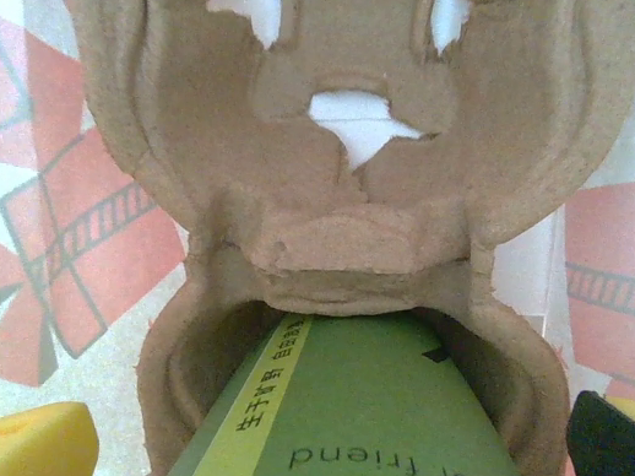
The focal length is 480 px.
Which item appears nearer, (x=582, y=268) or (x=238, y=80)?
(x=238, y=80)

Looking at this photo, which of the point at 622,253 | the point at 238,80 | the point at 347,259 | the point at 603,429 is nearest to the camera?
the point at 603,429

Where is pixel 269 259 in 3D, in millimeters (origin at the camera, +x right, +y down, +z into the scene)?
(-10, 5, 103)

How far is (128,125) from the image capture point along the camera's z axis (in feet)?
0.34

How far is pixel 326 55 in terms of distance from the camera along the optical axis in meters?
0.13

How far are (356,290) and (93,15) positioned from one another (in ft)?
0.26

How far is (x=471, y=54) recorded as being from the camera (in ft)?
0.41

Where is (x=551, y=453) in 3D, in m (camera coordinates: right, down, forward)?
(0.051, 0.047, 0.103)

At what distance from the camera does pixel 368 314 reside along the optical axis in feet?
0.35

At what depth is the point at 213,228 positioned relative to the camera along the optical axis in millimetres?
108

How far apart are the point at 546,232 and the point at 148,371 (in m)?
0.12

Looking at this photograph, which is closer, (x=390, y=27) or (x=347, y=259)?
(x=347, y=259)

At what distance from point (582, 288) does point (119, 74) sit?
15.1 cm

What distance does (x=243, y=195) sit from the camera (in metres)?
0.11

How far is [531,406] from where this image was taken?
10.0 cm

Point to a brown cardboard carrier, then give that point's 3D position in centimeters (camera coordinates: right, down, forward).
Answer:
(357,106), at (1.1, -3.7, 13.7)

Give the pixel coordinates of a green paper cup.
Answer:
(369,426)

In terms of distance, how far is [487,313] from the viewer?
0.09 metres

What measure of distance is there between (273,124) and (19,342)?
13.7 centimetres
